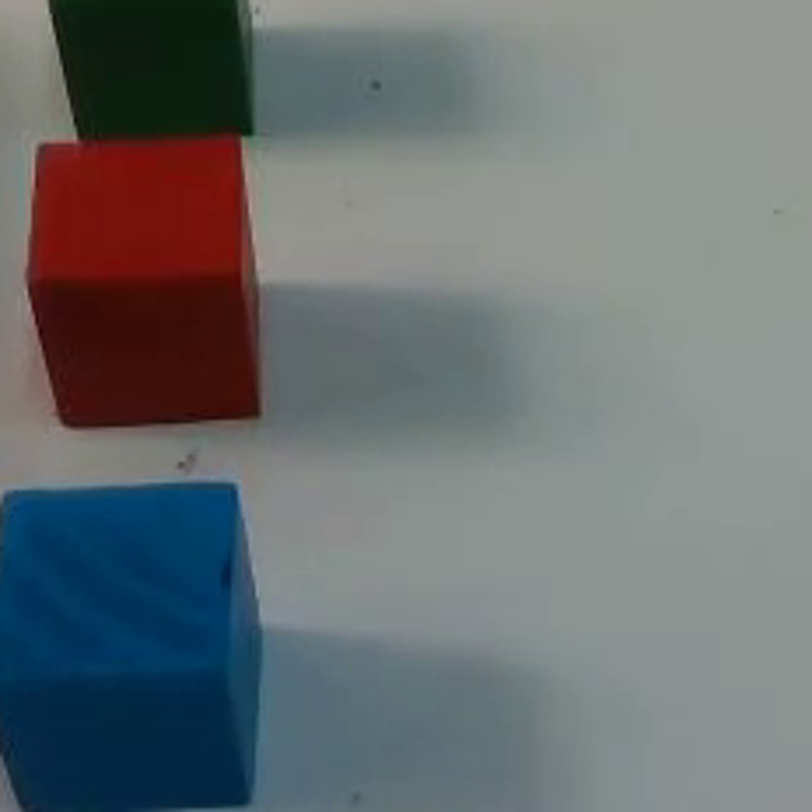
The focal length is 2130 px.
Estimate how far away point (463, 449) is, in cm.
52.0
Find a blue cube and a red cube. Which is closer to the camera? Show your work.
Blue cube: pixel (124, 610), depth ≈ 42.3 cm
Red cube: pixel (138, 250), depth ≈ 49.6 cm
Comparison: 42.3 < 49.6
Closer: blue cube
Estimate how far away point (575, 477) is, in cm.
51.4
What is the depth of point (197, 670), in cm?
41.4
